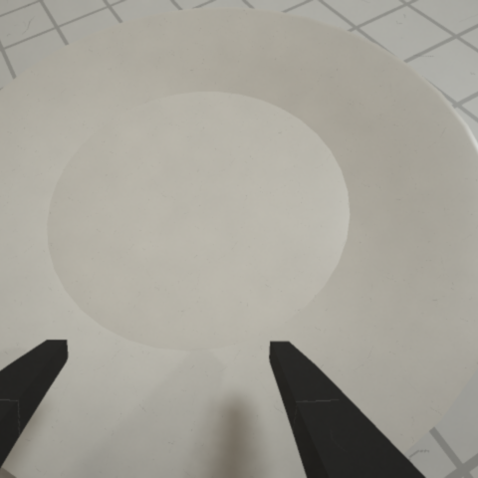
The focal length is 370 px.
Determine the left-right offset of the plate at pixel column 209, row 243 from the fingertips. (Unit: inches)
Right by 0.6 inches.
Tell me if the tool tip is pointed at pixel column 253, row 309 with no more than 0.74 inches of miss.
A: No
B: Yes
A
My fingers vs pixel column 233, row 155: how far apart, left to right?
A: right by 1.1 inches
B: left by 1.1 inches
A
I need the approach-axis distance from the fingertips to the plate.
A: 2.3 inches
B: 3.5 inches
A
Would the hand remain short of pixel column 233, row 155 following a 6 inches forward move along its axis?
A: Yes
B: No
B
